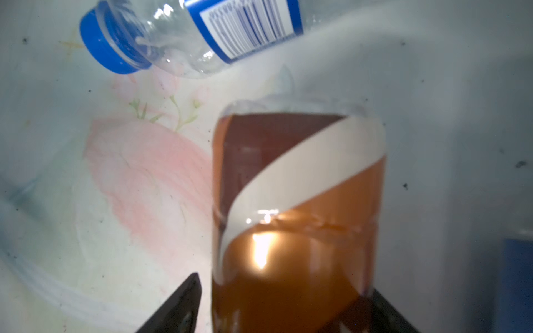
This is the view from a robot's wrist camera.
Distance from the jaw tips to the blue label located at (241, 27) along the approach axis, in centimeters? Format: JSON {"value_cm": 3}
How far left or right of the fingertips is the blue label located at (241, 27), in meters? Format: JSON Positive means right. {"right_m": -0.01}
